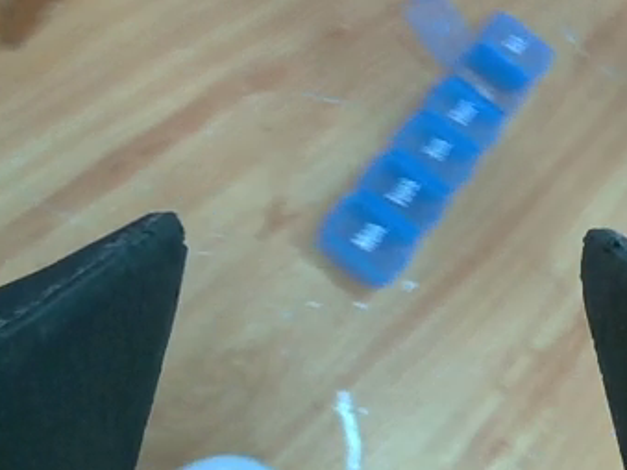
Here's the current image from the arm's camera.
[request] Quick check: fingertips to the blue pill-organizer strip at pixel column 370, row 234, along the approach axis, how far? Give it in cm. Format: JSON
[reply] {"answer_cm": 9.5}
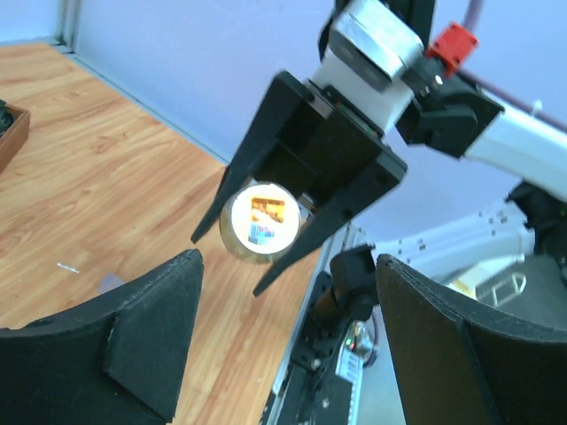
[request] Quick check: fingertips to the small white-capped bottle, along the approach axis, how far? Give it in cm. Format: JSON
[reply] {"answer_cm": 3.6}
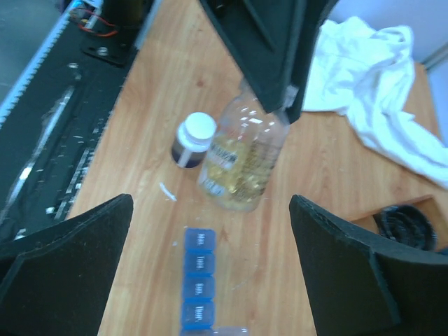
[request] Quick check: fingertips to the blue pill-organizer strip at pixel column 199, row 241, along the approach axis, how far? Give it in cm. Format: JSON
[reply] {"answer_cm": 7.1}
